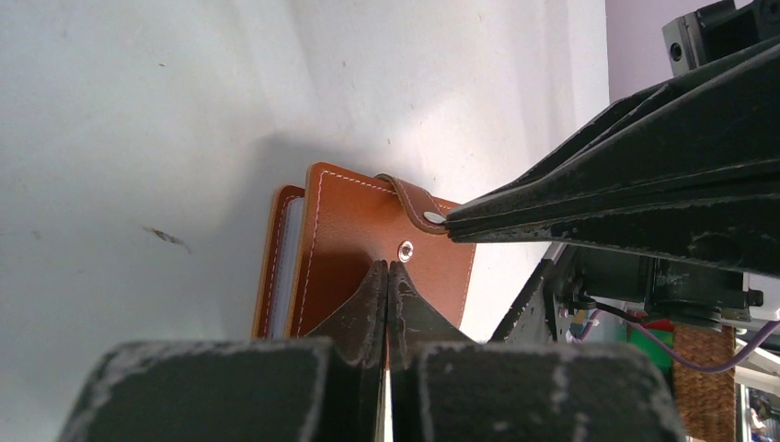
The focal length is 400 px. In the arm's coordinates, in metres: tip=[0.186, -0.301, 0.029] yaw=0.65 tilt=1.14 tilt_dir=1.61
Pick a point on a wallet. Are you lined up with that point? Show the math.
Wallet: pixel (361, 220)
Going straight down, the gripper lands at: (339, 263)
Gap right in the picture ≈ -0.011 m, ignoring height (the point only appears right of the landing spot because of the viewpoint)
Gap up in the picture ≈ 0.018 m
Picture right, in the arm's axes = (cos(yaw), sin(yaw)) = (cos(0.65), sin(0.65)) = (0.796, 0.605)
Picture up, in the arm's axes = (-sin(yaw), cos(yaw)) = (-0.605, 0.796)
Move = gap right × picture right + gap up × picture up = -0.011 × (0.796, 0.605) + 0.018 × (-0.605, 0.796) = (-0.020, 0.008) m
Target = tip + move = (0.186, -0.301) + (-0.020, 0.008) = (0.166, -0.293) m
Distance to move = √((-0.020)² + 0.008²) = 0.022 m
Lined up (within 0.02 m)? 0.022 ≥ 0.02, so no
